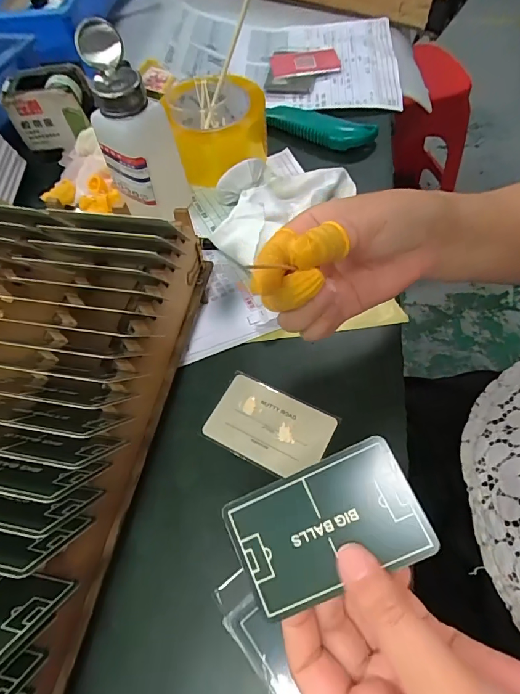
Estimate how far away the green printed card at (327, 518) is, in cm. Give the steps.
Endpoints: (242, 568), (413, 492)
True size ≈ 8.5 cm
Apparent size = sqrt((413 - 242)^2 + (568 - 492)^2) = 187 px
Focal length ≈ 410 px
Distance from the camera = focal length * true size / apparent size = 410 * 8.5 / 187 = 18.6 cm
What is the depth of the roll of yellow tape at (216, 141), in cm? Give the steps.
Endpoints: (213, 76), (213, 187)
True size ≈ 11.6 cm
Apparent size = 187 - 76 = 111 px
Distance from the camera = focal length * true size / apparent size = 410 * 11.6 / 111 = 42.8 cm
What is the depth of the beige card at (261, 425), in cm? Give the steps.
Endpoints: (217, 404), (323, 456)
True size ≈ 8.5 cm
Apparent size = sqrt((323 - 217)^2 + (456 - 404)^2) = 118 px
Distance from the camera = focal length * true size / apparent size = 410 * 8.5 / 118 = 29.5 cm
